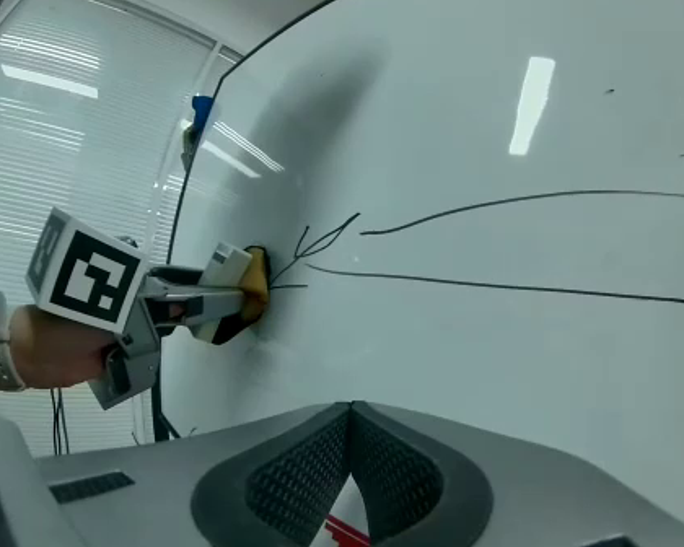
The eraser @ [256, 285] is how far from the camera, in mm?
254 millimetres.
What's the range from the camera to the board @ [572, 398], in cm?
10 centimetres.
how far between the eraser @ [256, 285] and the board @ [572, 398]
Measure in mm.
283 millimetres.
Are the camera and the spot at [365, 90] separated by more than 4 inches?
Yes.
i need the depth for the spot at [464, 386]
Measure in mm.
147 millimetres.
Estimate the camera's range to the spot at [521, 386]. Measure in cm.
13 centimetres.
